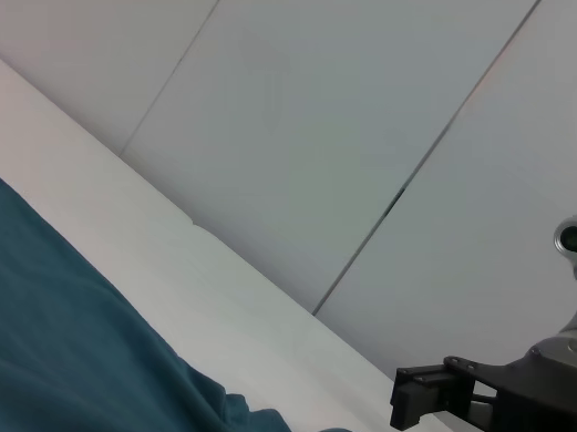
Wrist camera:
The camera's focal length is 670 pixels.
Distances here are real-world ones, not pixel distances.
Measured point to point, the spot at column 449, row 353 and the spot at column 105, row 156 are 21.0 inches apart.
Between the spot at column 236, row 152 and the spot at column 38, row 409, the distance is 25.6 inches.
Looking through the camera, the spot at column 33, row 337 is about 15.7 inches away.
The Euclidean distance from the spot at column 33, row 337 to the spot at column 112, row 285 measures 5.3 inches.
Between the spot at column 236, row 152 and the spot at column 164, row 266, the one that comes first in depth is the spot at column 164, row 266.
